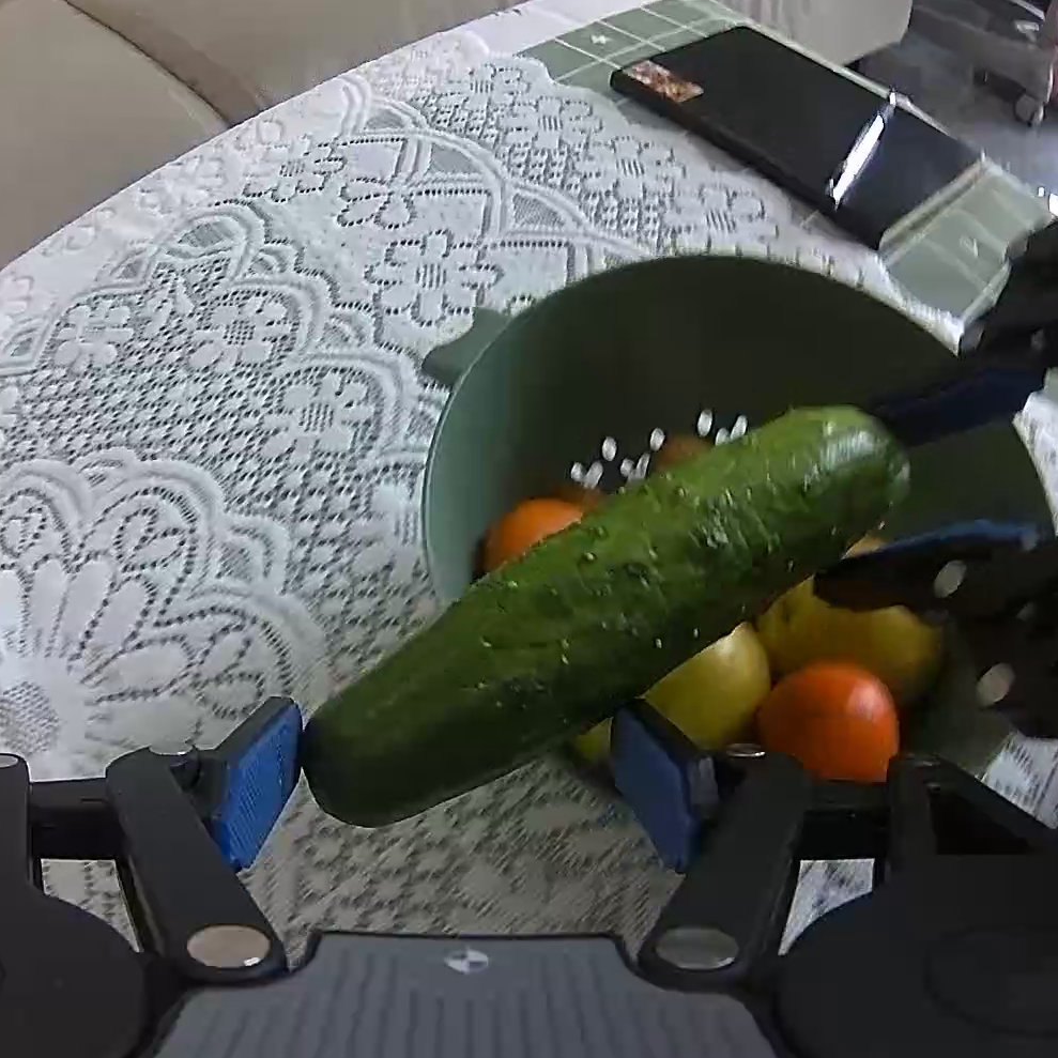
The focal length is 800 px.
Operator: Width of the cucumber please.
Robot: 3.4 centimetres.
Operator: Guess how far the green colander is from the lens.
Robot: 26.8 centimetres.
Operator: Roughly how far is the cucumber at pixel (599, 615) from the green colander at pixel (568, 345) in the actual scene?
Robot: 15.1 centimetres.
